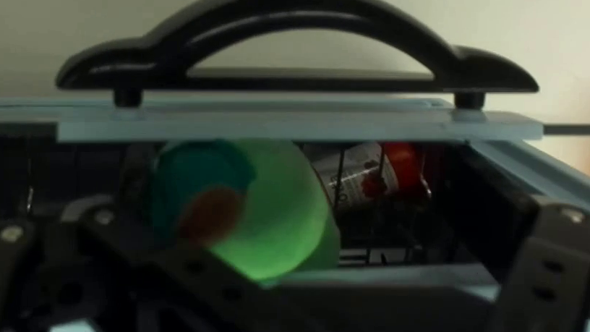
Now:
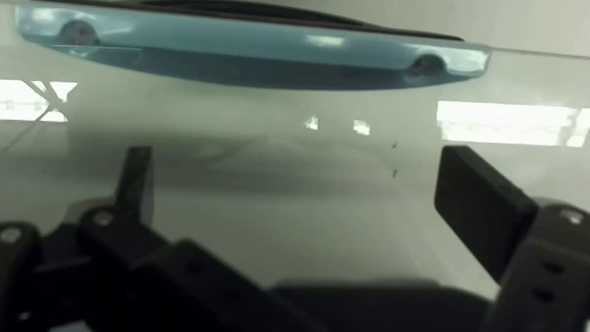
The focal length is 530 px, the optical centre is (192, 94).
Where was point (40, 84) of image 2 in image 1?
moved
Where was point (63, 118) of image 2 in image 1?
moved
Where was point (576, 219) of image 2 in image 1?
on the gripper
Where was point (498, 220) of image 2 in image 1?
on the gripper
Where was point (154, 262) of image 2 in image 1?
on the gripper
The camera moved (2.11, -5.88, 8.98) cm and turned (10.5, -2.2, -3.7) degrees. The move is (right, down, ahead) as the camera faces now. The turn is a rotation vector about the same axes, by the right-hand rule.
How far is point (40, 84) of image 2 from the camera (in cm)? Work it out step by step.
In image 1: it moved, so can't triangulate
Depth ≈ 21.1 cm
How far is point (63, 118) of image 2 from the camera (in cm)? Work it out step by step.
In image 1: it moved, so can't triangulate
Depth ≈ 21.4 cm
